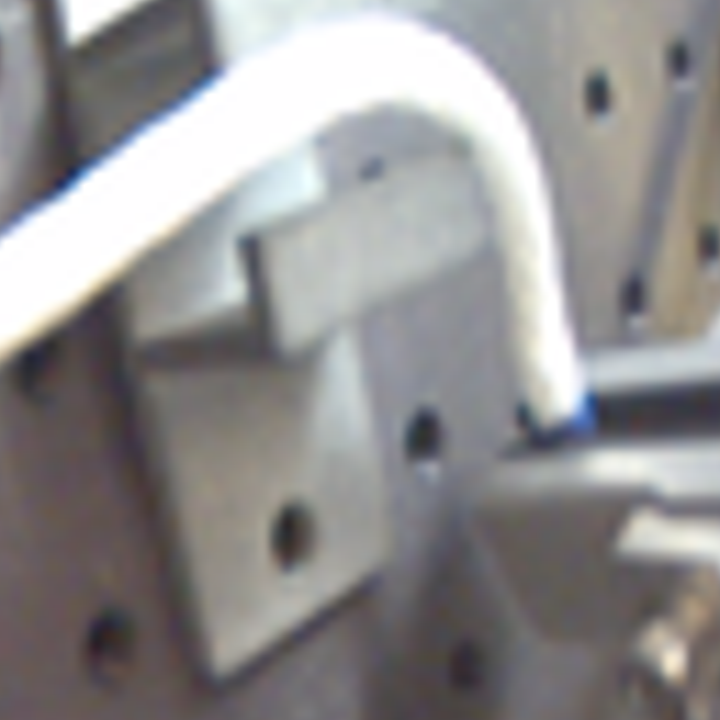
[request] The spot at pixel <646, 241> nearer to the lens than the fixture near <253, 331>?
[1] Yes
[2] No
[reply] [2]
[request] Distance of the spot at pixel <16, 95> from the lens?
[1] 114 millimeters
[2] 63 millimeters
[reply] [1]
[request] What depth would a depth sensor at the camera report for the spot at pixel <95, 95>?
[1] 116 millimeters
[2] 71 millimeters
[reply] [1]
